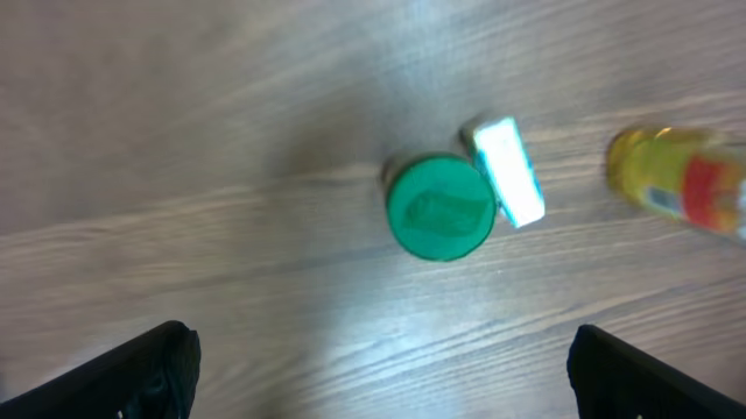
With x counting up from the image's left edge, would assigning the printed barcode's x to the green lid by mistake give an x that is too small or too large?
Answer:
too large
After turning this image a quarter turn counterclockwise, is the green lid below or above the printed barcode?
Answer:
below
